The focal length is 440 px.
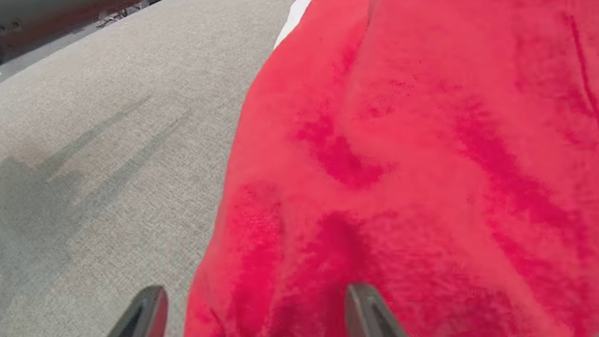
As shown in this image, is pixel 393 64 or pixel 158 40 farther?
pixel 158 40

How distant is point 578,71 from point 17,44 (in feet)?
0.657

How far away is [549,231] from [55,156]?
0.864 ft

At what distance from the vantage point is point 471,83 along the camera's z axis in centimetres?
14.3

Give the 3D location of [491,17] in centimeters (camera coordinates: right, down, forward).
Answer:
(6.2, -4.9, 15.9)

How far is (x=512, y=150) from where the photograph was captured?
0.130m

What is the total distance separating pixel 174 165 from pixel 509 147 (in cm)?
15.3

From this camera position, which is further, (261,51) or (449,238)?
(261,51)

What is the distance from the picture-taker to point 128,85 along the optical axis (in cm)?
32.5

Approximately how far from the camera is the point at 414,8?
0.530 ft

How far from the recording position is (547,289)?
11.1cm

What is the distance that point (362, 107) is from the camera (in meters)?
0.143

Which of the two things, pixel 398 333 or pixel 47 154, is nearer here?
pixel 398 333

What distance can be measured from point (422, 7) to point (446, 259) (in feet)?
0.312

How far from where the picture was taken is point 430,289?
0.104 m

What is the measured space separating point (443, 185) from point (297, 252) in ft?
0.135

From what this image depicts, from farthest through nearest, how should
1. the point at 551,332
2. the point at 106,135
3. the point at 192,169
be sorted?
1. the point at 106,135
2. the point at 192,169
3. the point at 551,332

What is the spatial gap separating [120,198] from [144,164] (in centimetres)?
2.5

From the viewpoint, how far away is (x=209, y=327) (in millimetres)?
107

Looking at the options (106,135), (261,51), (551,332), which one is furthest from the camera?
(261,51)

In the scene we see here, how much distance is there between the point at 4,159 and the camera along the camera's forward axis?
28.5cm

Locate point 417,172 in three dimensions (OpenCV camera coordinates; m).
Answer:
(0.030, 0.001, 0.118)

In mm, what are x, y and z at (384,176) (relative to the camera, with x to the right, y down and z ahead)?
(22, 2, 119)
